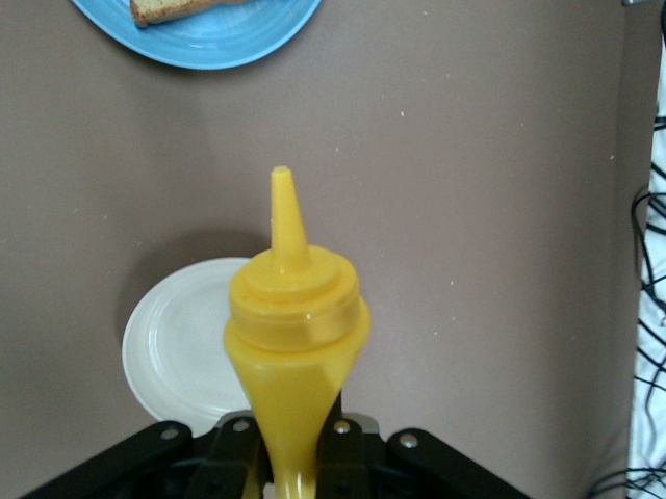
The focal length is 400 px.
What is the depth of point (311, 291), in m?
0.11
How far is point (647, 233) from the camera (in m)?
0.43
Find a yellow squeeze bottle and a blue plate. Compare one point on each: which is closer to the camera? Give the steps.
Yellow squeeze bottle: at (297, 330), depth ~ 10.7 cm
Blue plate: at (223, 36), depth ~ 28.5 cm
Compare the depths: 10.7 < 28.5
Closer: yellow squeeze bottle
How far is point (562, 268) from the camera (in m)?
0.43
